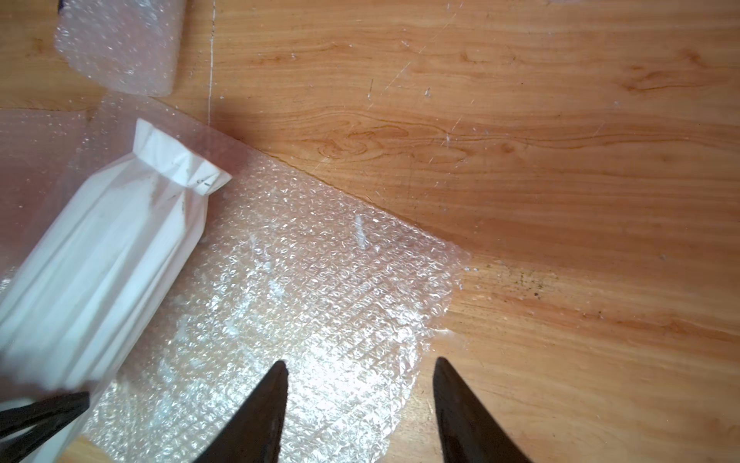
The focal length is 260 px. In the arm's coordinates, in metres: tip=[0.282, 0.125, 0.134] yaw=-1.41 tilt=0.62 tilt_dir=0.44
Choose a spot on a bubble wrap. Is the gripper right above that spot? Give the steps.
Bubble wrap: pixel (116, 37)
Going straight down, the gripper lands at: (391, 312)
Gap right in the image ≈ -0.239 m
Gap up in the image ≈ 0.220 m
Image right, in the arm's axes = (cos(yaw), sin(yaw)) = (cos(-1.41), sin(-1.41)) = (0.160, -0.987)
Image up, in the arm's axes = (-sin(yaw), cos(yaw)) = (0.987, 0.160)
Move = gap right × image right + gap up × image up = -0.239 × (0.160, -0.987) + 0.220 × (0.987, 0.160) = (0.179, 0.271) m
Goal = tip + move = (0.282, 0.125) + (0.179, 0.271) = (0.461, 0.396) m
Length of the move = √(0.179² + 0.271²) = 0.325 m
Lined up (within 0.02 m)? 0.325 ≥ 0.02, so no
